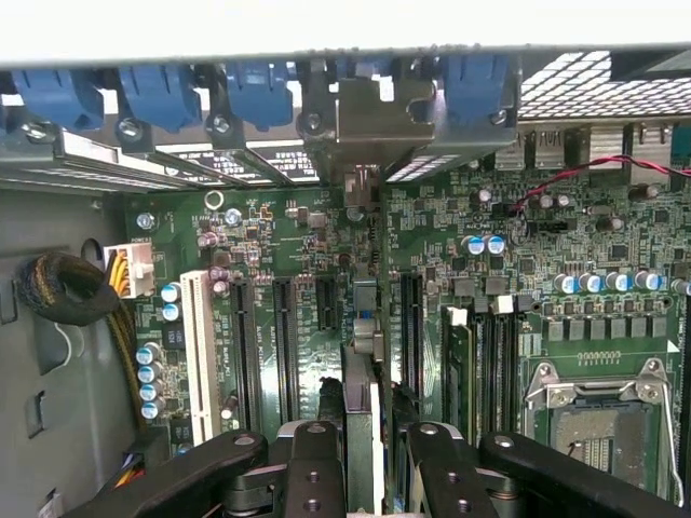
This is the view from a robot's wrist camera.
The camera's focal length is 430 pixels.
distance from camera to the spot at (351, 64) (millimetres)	85
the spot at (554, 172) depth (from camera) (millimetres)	200
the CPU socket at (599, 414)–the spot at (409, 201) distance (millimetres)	146
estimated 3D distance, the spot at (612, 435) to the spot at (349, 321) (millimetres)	148
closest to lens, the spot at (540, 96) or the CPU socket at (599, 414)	spot at (540, 96)
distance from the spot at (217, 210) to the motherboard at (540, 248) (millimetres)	157
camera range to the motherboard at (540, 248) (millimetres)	207
